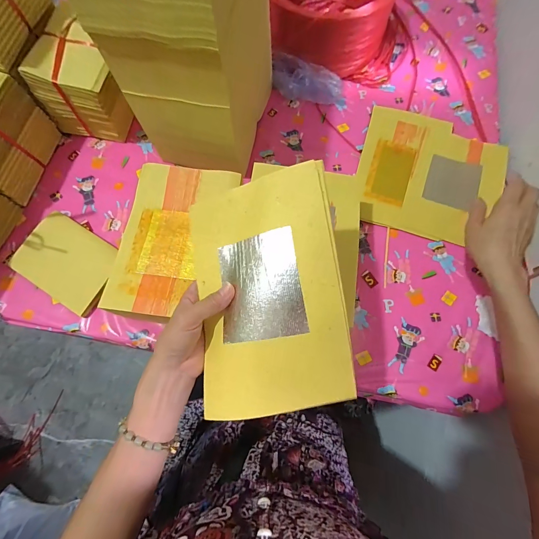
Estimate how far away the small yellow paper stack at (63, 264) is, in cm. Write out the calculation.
Edges: (27, 236), (103, 287)
True size ≈ 15.0 cm
Size in pixels = √((103 − 27)² + (287 − 236)²) = 92 px
Focal length ≈ 300 px
Distance = focal length × true size / size in pixels = 300 × 15.0 / 92 = 48.9 cm
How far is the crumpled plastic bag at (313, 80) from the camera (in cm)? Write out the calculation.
Edges: (272, 73), (344, 97)
True size ≈ 15.2 cm
Size in pixels = √((344 − 272)² + (97 − 73)²) = 76 px
Distance = focal length × true size / size in pixels = 300 × 15.2 / 76 = 60.0 cm
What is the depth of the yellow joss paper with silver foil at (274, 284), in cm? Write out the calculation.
Edges: (257, 179), (285, 413)
True size ≈ 23.7 cm
Size in pixels = √((285 − 257)² + (413 − 179)²) = 236 px
Distance = focal length × true size / size in pixels = 300 × 23.7 / 236 = 30.1 cm
